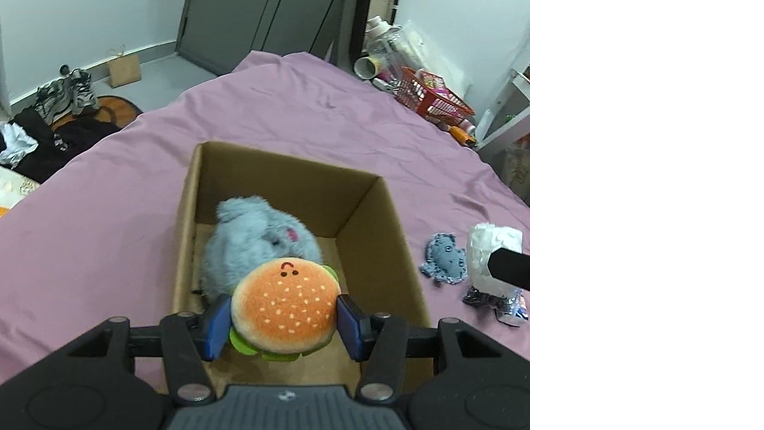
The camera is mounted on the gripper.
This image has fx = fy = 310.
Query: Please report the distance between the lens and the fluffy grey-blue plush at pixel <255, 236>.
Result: 21.2 centimeters
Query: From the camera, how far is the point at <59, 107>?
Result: 93.8 centimeters
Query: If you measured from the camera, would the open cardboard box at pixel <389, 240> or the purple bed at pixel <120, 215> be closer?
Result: the open cardboard box
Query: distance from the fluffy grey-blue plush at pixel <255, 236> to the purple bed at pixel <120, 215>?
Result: 13.8 centimeters
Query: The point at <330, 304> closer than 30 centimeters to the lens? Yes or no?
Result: yes
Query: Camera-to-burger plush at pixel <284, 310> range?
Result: 13.5 centimeters
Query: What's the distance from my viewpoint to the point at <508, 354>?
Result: 5.6 centimeters
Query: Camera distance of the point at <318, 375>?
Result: 22.2 centimeters
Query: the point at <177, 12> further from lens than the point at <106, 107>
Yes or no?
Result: yes
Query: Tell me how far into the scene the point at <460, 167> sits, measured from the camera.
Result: 50.7 centimeters
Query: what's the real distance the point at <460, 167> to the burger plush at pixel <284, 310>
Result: 53.7 centimeters
